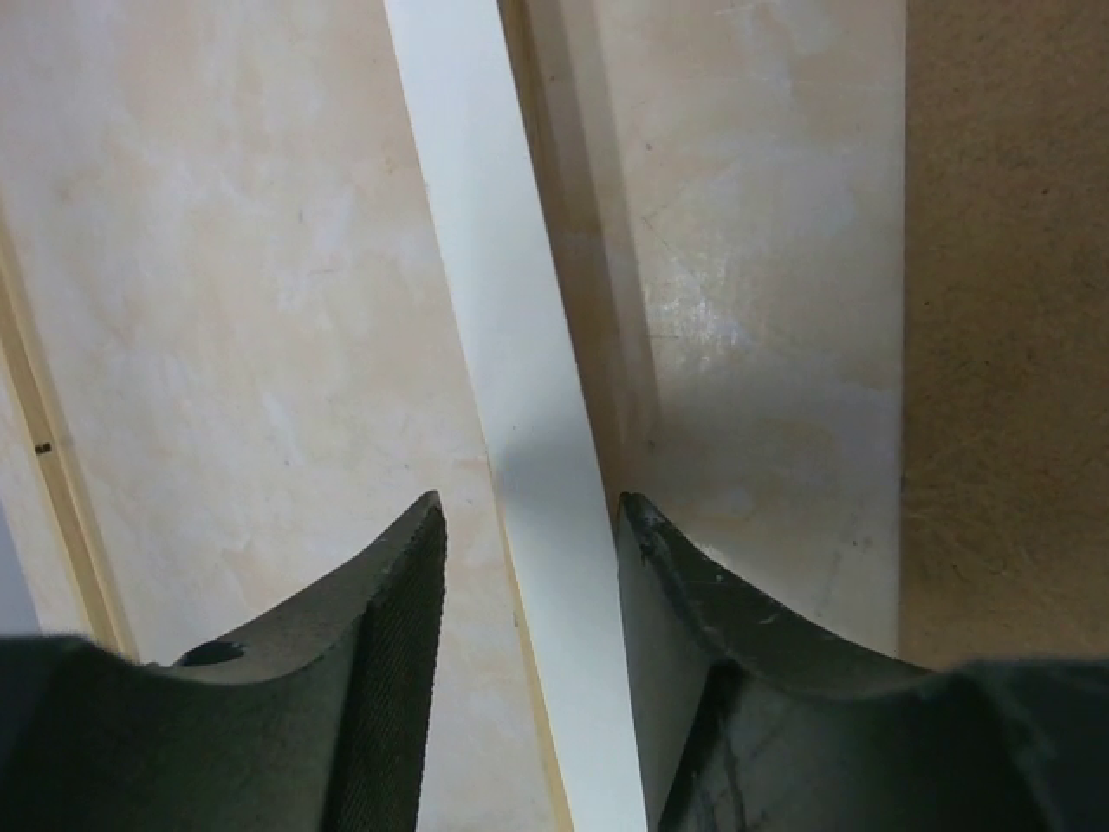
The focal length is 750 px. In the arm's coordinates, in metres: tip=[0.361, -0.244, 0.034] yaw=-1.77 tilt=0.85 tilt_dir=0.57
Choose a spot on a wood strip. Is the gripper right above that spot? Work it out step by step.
Wood strip: at (1068, 94)
Spot straight below the gripper: (569, 493)
Error right in the picture ≈ 0.075 m
Error up in the picture ≈ 0.074 m
Picture right, in the arm's axes = (cos(yaw), sin(yaw)) = (cos(-1.77), sin(-1.77)) = (-0.198, -0.980)
Picture up, in the arm's axes = (-sin(yaw), cos(yaw)) = (0.980, -0.198)
Move = error right × picture right + error up × picture up = 0.075 × (-0.198, -0.980) + 0.074 × (0.980, -0.198) = (0.058, -0.088) m
New position = tip + move = (0.361, -0.244) + (0.058, -0.088) = (0.419, -0.332) m
Distance to move = √(0.058² + (-0.088)²) = 0.105 m
Lined up (within 0.02 m)? 0.105 ≥ 0.02, so no
